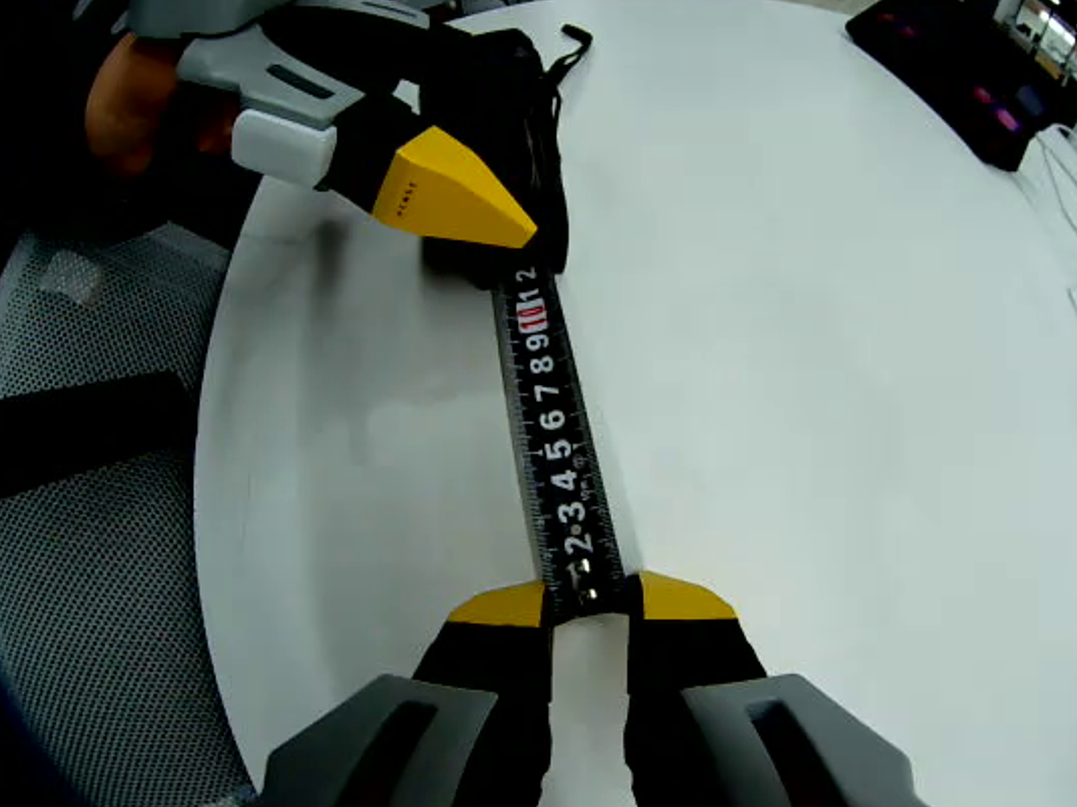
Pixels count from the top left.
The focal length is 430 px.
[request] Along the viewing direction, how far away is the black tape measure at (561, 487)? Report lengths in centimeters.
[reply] About 11.8 centimeters.
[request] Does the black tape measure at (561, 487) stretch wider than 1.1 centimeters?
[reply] Yes.
